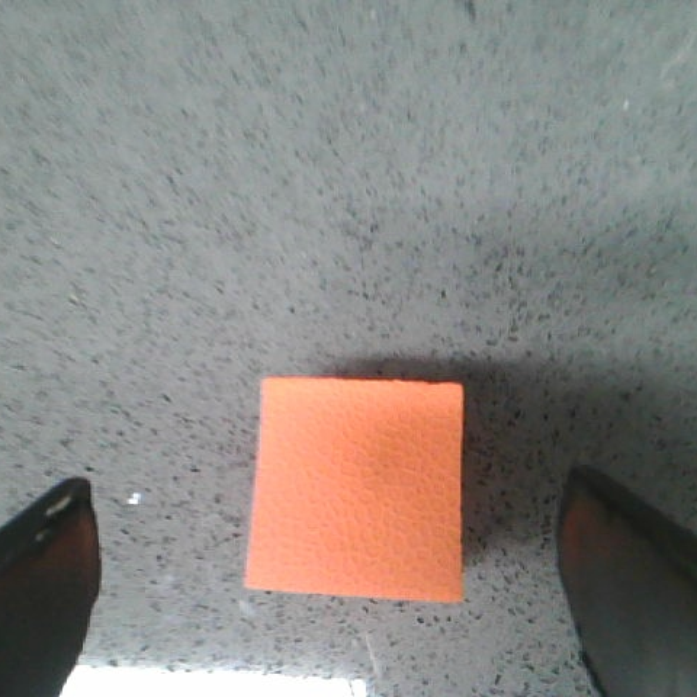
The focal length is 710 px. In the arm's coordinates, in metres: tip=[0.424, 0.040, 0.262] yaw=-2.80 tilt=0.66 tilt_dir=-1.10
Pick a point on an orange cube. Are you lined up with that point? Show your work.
Orange cube: at (357, 463)
Where the gripper would land if lowered vertically: (375, 535)
Offset right in the image ≈ -0.005 m
Offset up in the image ≈ 0.020 m
Image right, in the arm's axes = (cos(yaw), sin(yaw)) = (cos(-2.80), sin(-2.80)) = (-0.942, -0.335)
Image up, in the arm's axes = (-sin(yaw), cos(yaw)) = (0.335, -0.942)
Move = offset right × image right + offset up × image up = -0.005 × (-0.942, -0.335) + 0.020 × (0.335, -0.942) = (0.011, -0.017) m
New position = tip + move = (0.424, 0.040) + (0.011, -0.017) = (0.435, 0.023) m
Distance to move = √(0.011² + (-0.017)²) = 0.02025 m
Lined up (within 0.02 m)? 0.02025 ≥ 0.02, so no
